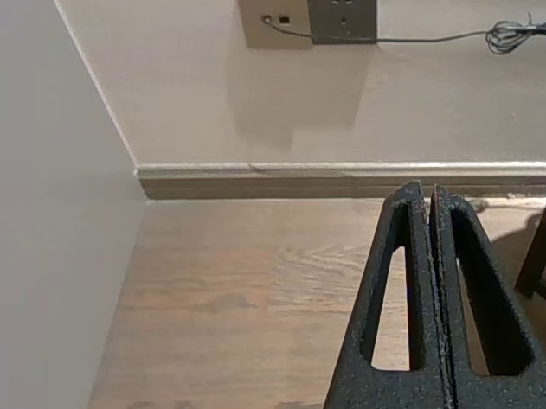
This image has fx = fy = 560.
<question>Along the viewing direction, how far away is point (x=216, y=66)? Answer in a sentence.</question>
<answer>I'd estimate 74.8 cm.</answer>
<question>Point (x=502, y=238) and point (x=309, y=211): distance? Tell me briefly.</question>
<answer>30.2 cm</answer>
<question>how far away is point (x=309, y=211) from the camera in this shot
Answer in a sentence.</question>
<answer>Its depth is about 89.4 cm.</answer>
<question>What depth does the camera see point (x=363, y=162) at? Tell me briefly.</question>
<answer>Looks like 85.7 cm.</answer>
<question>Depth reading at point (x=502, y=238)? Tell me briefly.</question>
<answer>About 81.7 cm.</answer>
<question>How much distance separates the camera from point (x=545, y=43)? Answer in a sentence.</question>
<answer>That's 66.4 cm.</answer>
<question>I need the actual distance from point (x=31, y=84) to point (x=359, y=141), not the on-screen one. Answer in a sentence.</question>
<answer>I'd say 41.4 cm.</answer>
